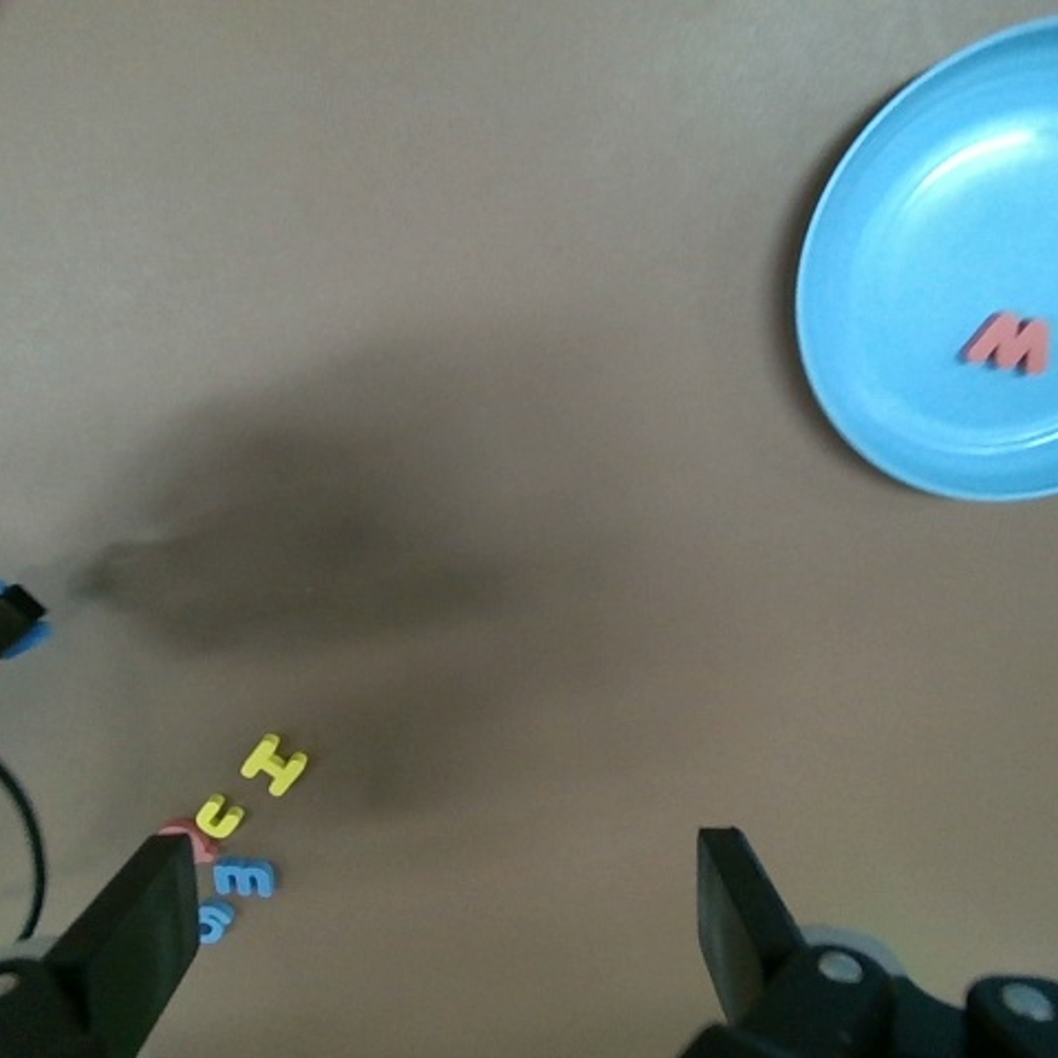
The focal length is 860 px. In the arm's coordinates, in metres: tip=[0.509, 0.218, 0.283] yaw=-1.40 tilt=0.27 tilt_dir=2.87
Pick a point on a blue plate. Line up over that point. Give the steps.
Blue plate: at (1026, 186)
Going straight down, the gripper lands at: (542, 453)
Error right in the picture ~ 0.208 m
Error up in the picture ~ 0.123 m
Picture right, in the arm's axes = (cos(yaw), sin(yaw)) = (cos(-1.40), sin(-1.40)) = (0.170, -0.985)
Picture up, in the arm's axes = (-sin(yaw), cos(yaw)) = (0.985, 0.170)
Move = error right * picture right + error up * picture up = 0.208 * (0.170, -0.985) + 0.123 * (0.985, 0.170) = (0.157, -0.184) m
Target = tip + move = (0.509, 0.218) + (0.157, -0.184) = (0.666, 0.034) m
Distance to move = sqrt(0.157**2 + (-0.184)**2) = 0.242 m
Lined up already (within 0.02 m)? 0.242 >= 0.02, so no
